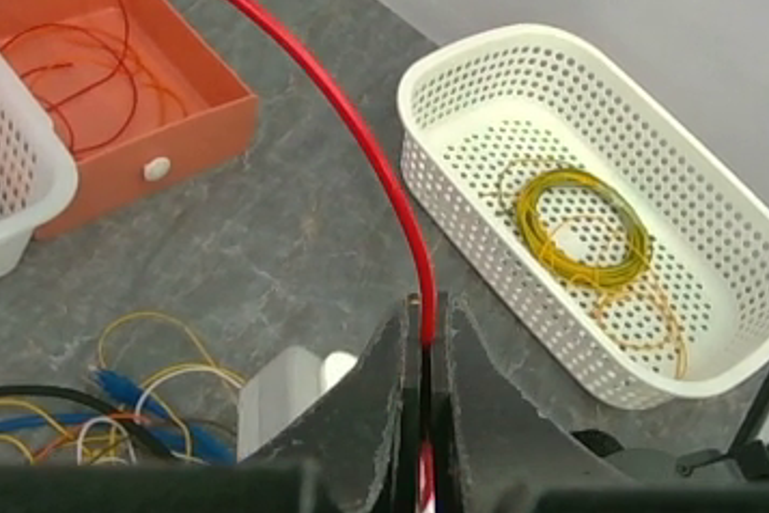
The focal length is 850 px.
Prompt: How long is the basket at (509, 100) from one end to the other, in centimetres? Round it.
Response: roughly 36cm

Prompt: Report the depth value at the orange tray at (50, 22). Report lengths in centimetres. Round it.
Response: roughly 71cm

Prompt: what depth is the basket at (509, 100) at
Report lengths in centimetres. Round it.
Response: roughly 81cm

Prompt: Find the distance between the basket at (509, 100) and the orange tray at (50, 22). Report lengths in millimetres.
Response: roughly 414mm

